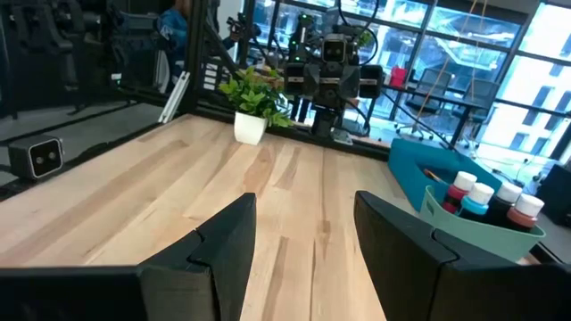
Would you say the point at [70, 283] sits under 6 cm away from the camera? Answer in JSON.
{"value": true}
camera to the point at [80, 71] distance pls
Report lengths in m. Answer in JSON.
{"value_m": 0.704}
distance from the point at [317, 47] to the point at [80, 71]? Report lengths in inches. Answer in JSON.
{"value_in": 22.7}
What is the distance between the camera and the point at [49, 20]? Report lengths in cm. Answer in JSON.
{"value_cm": 58.9}
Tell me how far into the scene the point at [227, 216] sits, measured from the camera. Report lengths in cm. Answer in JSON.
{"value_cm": 8.4}
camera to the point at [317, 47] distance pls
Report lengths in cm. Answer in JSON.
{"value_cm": 59.4}
